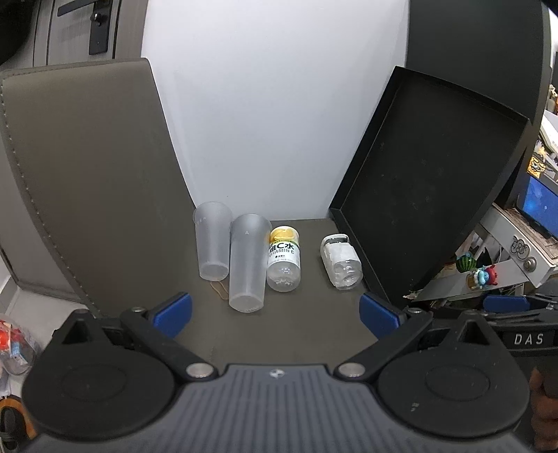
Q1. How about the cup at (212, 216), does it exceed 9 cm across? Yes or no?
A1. No.

